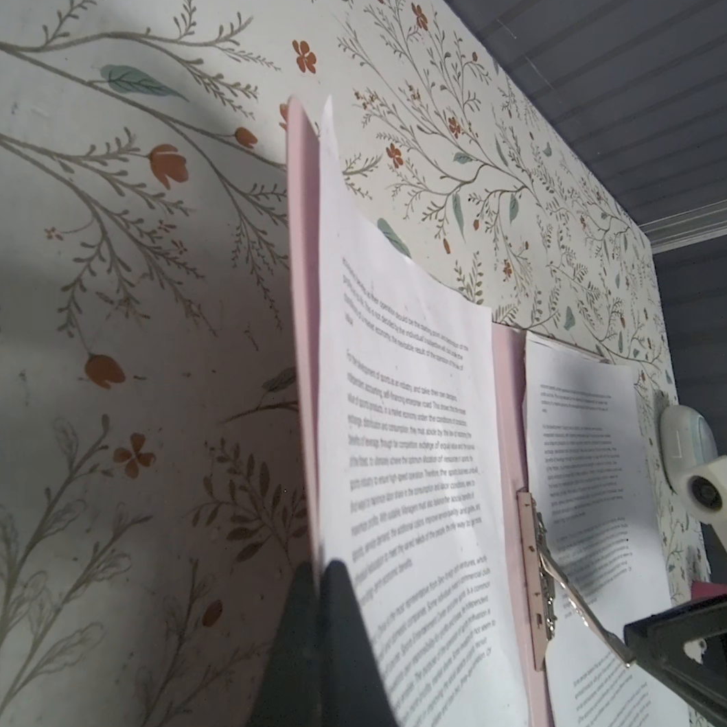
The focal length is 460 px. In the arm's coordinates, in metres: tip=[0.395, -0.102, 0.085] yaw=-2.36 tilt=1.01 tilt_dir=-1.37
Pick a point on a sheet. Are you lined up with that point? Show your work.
Sheet: at (590, 486)
Going straight down, the gripper lands at: (164, 557)
Offset right in the image ≈ 0.342 m
Offset up in the image ≈ 0.018 m
Image right, in the arm's axes = (cos(yaw), sin(yaw)) = (cos(-2.36), sin(-2.36)) = (-0.710, -0.704)
Image up, in the arm's axes = (-sin(yaw), cos(yaw)) = (0.704, -0.710)
Move = offset right × image right + offset up × image up = 0.342 × (-0.710, -0.704) + 0.018 × (0.704, -0.710) = (-0.230, -0.254) m
Goal = tip + move = (0.395, -0.102) + (-0.230, -0.254) = (0.165, -0.356) m
Distance to move = √((-0.230)² + (-0.254)²) = 0.343 m
Lined up (within 0.02 m)? 0.343 ≥ 0.02, so no
